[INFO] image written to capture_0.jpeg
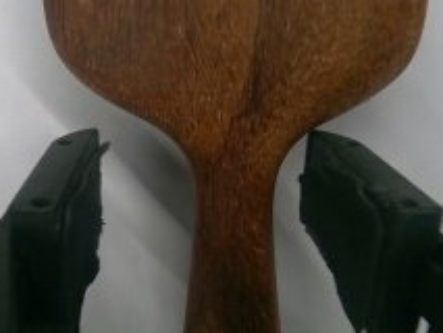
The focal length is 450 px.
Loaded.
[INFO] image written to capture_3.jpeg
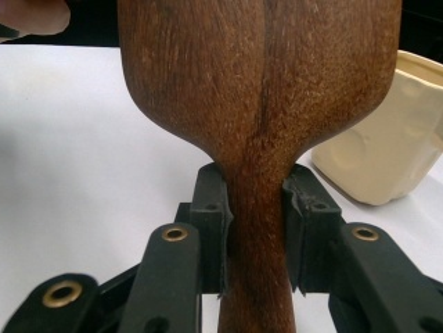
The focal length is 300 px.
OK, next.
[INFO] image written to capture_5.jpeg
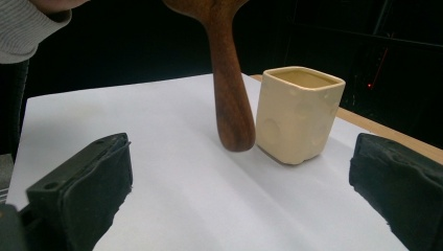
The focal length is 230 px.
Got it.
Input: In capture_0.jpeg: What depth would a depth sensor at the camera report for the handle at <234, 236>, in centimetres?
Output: Approx. 9.6 cm.
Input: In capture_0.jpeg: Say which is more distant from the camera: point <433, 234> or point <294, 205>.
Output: Point <294, 205>.
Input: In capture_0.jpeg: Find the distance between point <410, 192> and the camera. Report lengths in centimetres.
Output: Approx. 7.7 cm.
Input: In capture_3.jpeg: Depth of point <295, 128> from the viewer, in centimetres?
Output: Approx. 8.2 cm.
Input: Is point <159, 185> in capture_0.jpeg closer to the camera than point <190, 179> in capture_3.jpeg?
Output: Yep.
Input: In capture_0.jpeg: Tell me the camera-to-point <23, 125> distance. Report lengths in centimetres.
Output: Approx. 11.7 cm.
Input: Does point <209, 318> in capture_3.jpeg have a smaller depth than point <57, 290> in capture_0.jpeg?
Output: Nope.
